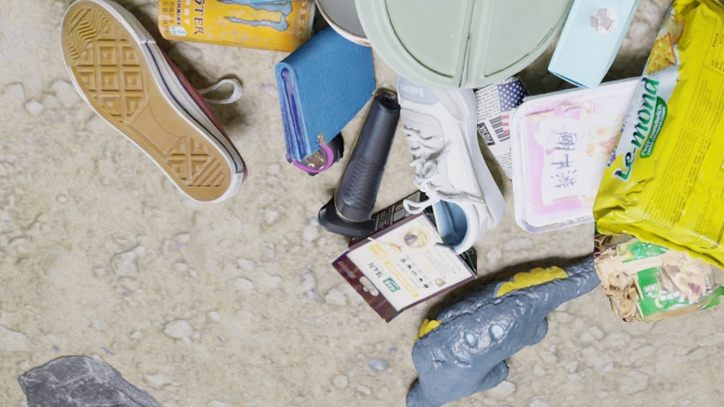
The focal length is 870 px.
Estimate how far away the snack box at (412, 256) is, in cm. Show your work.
Edge pixels: (374, 213), (448, 292)
Physical size ≈ 12.2 cm
Size in pixels = √((448 - 374)² + (292 - 213)²) = 108 px
Distance from the camera = focal length · physical size / size in pixels = 870 · 12.2 / 108 = 98.3 cm
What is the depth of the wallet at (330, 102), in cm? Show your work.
Edge pixels: (321, 30), (320, 148)
Physical size ≈ 11.2 cm
Size in pixels = √((321 - 320)² + (148 - 30)²) = 118 px
Distance from the camera = focal length · physical size / size in pixels = 870 · 11.2 / 118 = 82.6 cm
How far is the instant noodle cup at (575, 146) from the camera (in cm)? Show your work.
Edge pixels: (575, 88), (574, 225)
Physical size ≈ 13.5 cm
Size in pixels = √((575 - 574)² + (225 - 88)²) = 137 px
Distance from the camera = focal length · physical size / size in pixels = 870 · 13.5 / 137 = 85.7 cm
